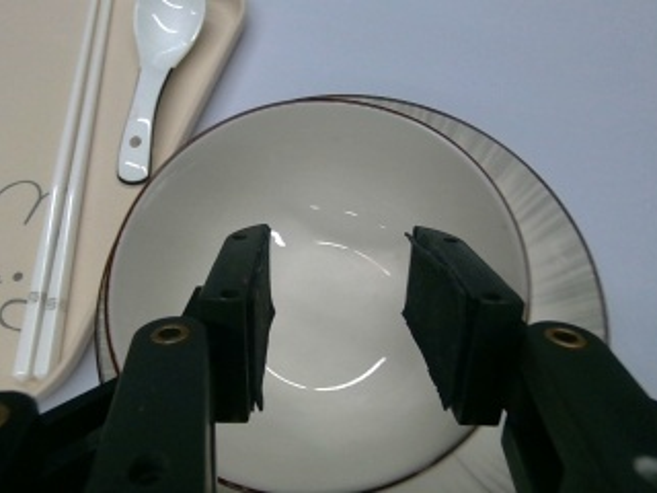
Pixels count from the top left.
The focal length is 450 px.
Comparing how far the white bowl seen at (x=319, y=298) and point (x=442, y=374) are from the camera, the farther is the white bowl seen at (x=319, y=298).
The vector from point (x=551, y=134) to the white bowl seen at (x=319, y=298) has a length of 14.9 centimeters.
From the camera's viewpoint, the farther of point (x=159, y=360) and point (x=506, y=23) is point (x=506, y=23).
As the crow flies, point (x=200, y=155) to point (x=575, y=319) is 14.2 centimeters.
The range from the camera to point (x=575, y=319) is 16.4 centimeters.
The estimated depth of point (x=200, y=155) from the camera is 14.2 centimeters.
